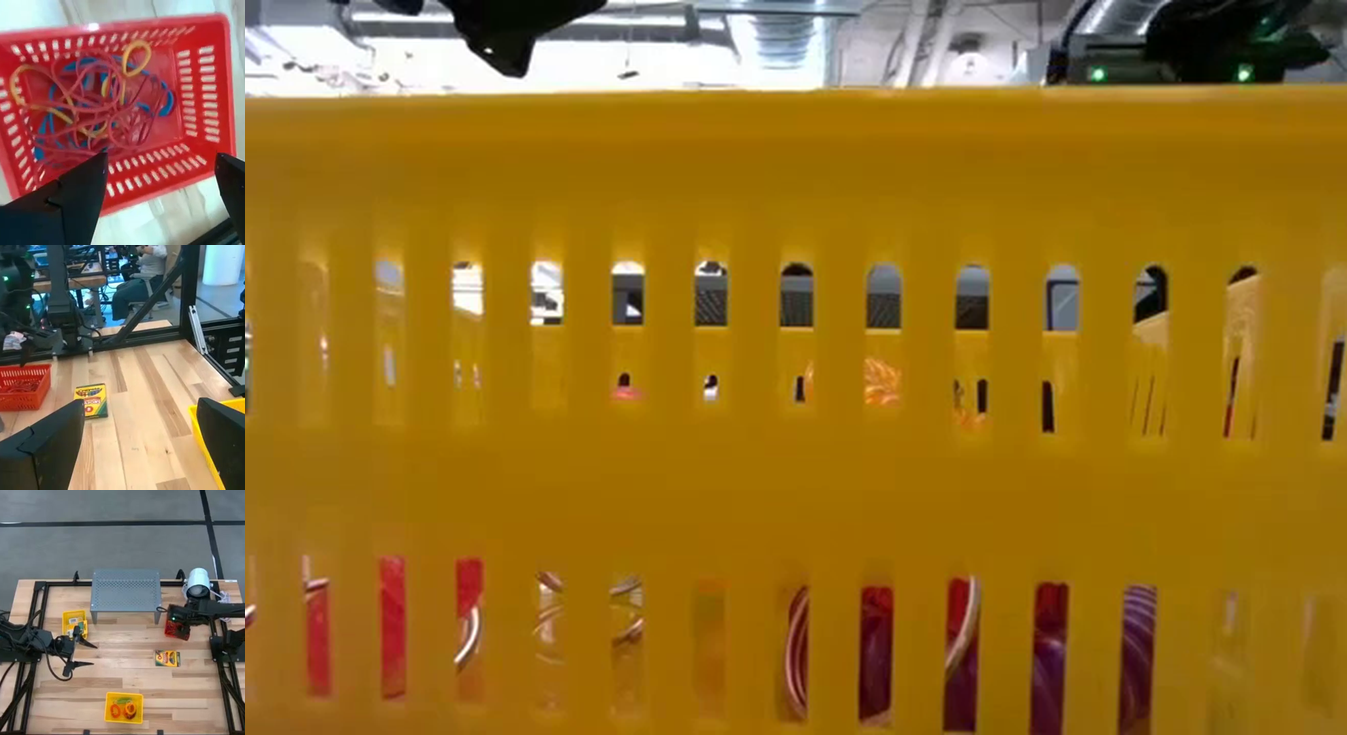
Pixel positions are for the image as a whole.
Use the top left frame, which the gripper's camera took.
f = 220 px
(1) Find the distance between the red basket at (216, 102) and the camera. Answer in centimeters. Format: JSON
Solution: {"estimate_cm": 16.5}
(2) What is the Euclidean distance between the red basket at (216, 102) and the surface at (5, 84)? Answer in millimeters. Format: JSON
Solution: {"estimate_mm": 144}
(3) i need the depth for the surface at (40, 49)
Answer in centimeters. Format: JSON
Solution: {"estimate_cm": 13.4}
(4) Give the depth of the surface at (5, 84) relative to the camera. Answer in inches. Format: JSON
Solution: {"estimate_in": 5.2}
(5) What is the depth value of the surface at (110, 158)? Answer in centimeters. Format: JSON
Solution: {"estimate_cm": 18.2}
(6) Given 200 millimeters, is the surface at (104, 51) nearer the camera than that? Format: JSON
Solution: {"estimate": true}
